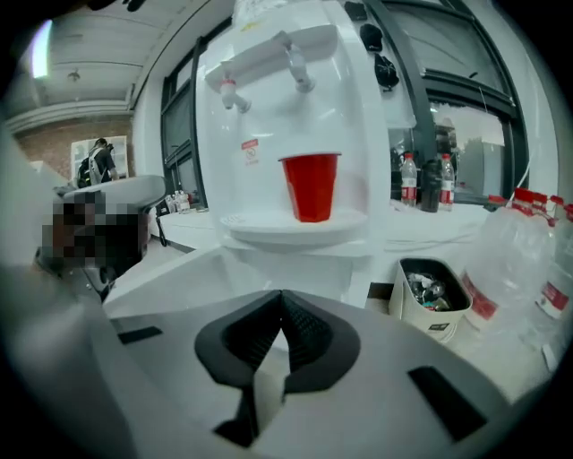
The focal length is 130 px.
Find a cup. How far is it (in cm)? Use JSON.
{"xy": [310, 186], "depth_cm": 13.7}
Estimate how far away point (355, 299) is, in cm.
24.1
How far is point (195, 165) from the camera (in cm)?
107.4
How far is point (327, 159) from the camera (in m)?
0.12
